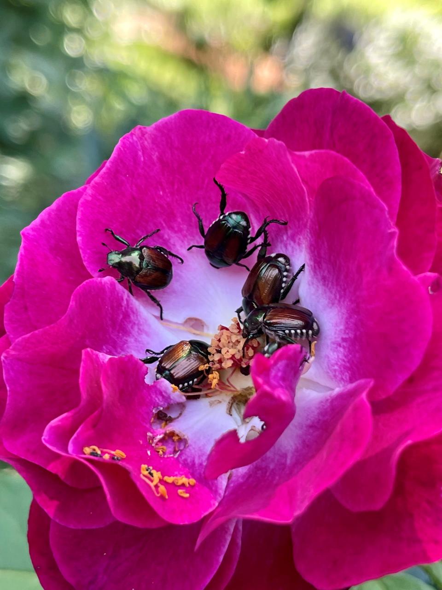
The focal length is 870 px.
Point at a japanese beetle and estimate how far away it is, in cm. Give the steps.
Position in the image: (229, 235)
Edge pixels: (187, 249), (279, 219)
Size in the image = √((279 − 187)² + (249 − 219)²) = 97 px
Actual size ≈ 1.8 cm
Depth = focal length × actual size / size in the image = 870 × 1.8 / 97 = 16.1 cm
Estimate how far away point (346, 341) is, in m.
0.146
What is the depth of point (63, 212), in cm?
16.7
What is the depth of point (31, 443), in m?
0.147
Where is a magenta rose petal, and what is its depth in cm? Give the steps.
Position in the image: (361, 292)
Edge pixels: (336, 177), (382, 396)
Size in the image = √((382 − 336)² + (396 − 177)²) = 224 px
Actual size ≈ 3.6 cm
Depth = focal length × actual size / size in the image = 870 × 3.6 / 224 = 14.0 cm
